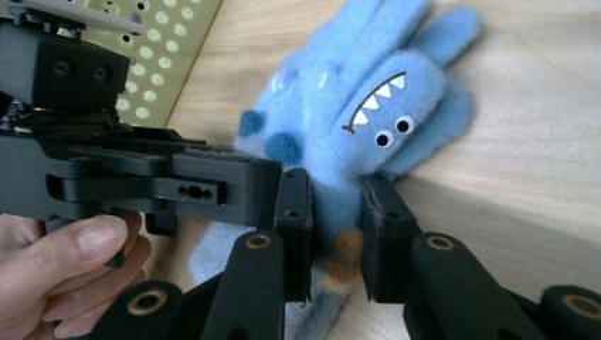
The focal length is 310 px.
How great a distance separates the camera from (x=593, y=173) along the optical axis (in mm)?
73

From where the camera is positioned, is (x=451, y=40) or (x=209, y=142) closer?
(x=451, y=40)

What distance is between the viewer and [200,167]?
0.12 metres

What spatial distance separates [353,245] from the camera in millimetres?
84

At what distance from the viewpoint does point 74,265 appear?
0.12m

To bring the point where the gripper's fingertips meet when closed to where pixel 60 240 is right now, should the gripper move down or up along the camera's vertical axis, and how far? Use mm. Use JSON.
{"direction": "down", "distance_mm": 20}

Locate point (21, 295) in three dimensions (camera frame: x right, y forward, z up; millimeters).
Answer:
(-109, 121, -49)

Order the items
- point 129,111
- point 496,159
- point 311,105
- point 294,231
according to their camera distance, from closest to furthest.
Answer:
point 294,231 → point 496,159 → point 311,105 → point 129,111

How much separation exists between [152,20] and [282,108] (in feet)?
0.59

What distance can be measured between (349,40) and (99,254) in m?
0.13

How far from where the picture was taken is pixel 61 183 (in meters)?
0.11

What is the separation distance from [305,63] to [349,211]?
0.07 metres

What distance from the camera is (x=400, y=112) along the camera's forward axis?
0.08 metres

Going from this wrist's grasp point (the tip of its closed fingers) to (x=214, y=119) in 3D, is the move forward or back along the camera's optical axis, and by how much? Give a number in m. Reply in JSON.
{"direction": "forward", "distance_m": 0.100}

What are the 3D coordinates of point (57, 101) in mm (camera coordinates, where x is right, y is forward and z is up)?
(-113, 143, 32)

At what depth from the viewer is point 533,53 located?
0.09 metres

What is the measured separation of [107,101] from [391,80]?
0.516ft

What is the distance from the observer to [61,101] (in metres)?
0.14

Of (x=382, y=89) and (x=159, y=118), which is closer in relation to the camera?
(x=382, y=89)

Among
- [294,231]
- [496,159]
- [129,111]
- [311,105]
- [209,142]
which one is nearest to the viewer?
[294,231]

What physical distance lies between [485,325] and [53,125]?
17.1cm

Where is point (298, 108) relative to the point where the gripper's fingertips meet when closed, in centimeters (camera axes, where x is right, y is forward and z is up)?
(-0.9, 0.2, 2.9)

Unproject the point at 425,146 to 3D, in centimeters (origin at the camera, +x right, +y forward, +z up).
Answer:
(3.5, 8.7, 0.7)

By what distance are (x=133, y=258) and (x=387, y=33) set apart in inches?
6.48

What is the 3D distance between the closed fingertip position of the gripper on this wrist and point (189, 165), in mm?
51

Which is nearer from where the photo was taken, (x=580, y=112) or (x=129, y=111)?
(x=580, y=112)

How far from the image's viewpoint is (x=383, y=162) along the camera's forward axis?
8.7cm
